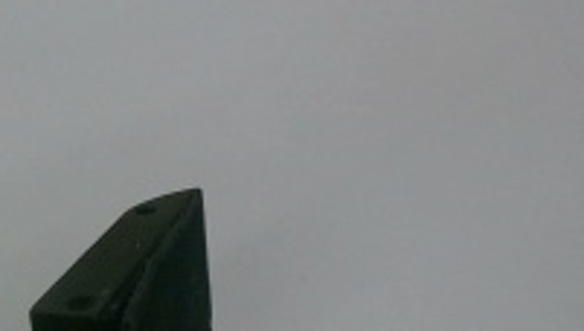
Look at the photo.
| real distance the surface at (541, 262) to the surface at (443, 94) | 10 cm |
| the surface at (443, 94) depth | 32 cm |
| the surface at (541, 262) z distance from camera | 26 cm |
